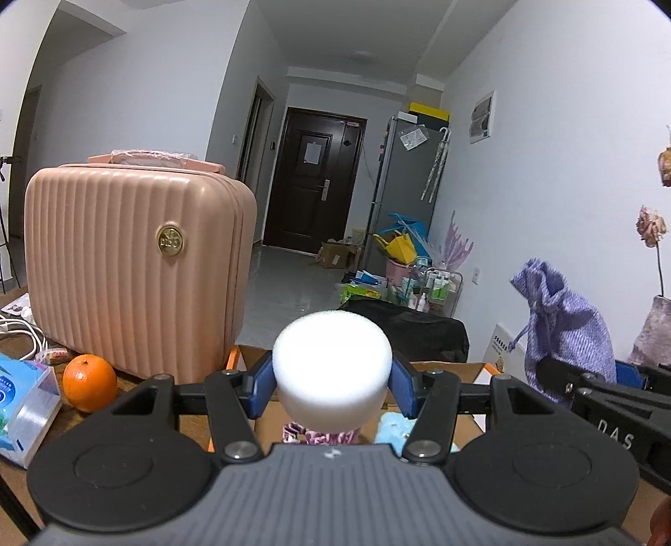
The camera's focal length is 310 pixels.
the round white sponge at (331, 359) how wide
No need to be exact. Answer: I'd say 0.05 m.
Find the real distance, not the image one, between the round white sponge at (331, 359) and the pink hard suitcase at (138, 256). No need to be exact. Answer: Roughly 0.23 m.
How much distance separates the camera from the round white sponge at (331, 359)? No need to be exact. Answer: Somewhere near 0.13 m.
